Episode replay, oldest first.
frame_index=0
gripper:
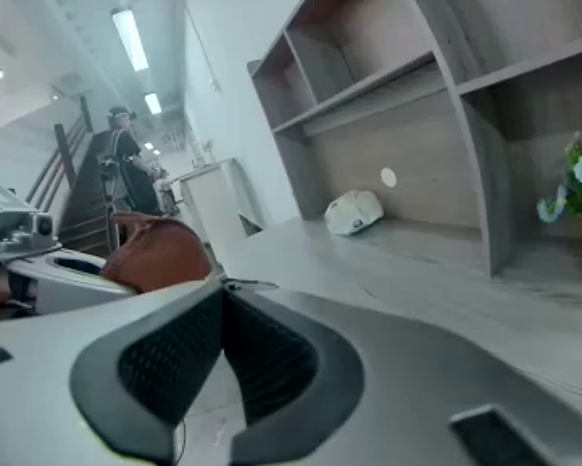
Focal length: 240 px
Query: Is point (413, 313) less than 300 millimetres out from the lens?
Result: nope
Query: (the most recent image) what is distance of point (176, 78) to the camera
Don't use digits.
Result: two thousand nine hundred sixty-eight millimetres
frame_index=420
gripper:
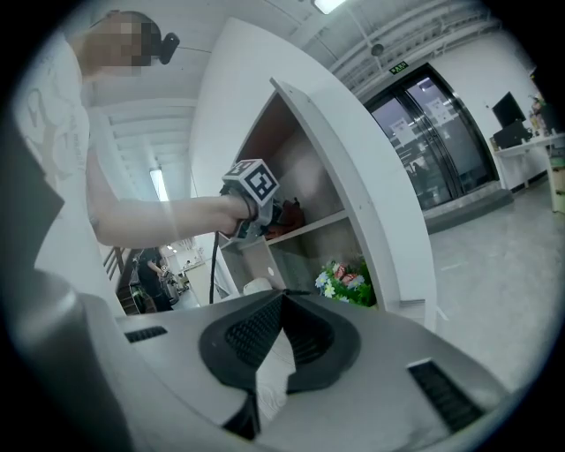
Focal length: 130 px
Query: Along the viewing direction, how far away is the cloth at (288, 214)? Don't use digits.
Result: three hundred sixty-six millimetres
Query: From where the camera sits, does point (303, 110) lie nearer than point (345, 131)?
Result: yep
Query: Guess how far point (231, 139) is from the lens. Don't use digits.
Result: six hundred fifty-two millimetres
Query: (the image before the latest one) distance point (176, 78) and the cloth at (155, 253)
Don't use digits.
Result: four thousand forty-one millimetres
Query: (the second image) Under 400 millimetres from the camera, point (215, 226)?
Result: yep
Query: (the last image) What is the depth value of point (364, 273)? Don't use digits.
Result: two hundred thirty-seven millimetres
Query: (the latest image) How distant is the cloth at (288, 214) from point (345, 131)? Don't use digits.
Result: two hundred fifty-four millimetres
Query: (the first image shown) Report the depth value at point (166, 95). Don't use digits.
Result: three thousand two hundred eight millimetres
